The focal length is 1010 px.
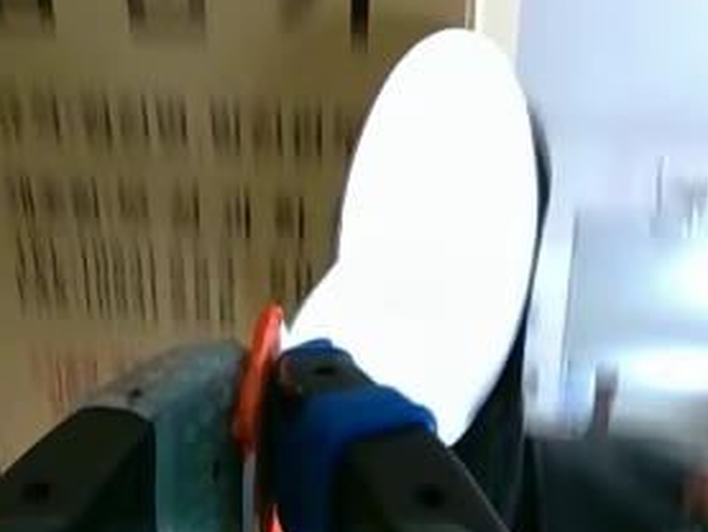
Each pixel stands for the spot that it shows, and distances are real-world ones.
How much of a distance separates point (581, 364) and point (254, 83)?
2.913m

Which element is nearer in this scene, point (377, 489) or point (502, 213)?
point (377, 489)

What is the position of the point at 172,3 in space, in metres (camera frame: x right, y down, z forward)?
(-0.032, -0.046, 0.180)

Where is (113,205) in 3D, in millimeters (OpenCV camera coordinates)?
(-47, -11, 196)

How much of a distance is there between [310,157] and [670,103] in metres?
2.646

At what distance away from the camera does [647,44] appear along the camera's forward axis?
242.2 cm

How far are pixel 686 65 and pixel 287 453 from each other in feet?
8.357

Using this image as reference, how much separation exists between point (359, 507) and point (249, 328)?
11.0cm

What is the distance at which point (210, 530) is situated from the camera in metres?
0.111

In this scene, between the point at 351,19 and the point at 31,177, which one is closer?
the point at 351,19

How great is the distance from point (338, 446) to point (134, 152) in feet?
0.365

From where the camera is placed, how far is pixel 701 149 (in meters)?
2.809

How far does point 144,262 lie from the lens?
199 mm

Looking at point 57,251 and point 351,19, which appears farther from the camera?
point 57,251

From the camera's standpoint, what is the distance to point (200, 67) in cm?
18.2

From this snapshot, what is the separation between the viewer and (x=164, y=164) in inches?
7.51

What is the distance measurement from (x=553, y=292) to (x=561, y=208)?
0.811 feet

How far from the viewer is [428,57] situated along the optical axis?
16.2 centimetres

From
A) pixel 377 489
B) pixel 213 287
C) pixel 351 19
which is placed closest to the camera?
pixel 377 489

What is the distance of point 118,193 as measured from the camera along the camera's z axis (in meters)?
0.195

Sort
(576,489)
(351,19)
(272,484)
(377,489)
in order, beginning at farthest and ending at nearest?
1. (576,489)
2. (351,19)
3. (272,484)
4. (377,489)

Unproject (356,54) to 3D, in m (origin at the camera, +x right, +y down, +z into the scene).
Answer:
(0.000, -0.036, 0.174)

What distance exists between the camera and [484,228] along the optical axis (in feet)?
0.580
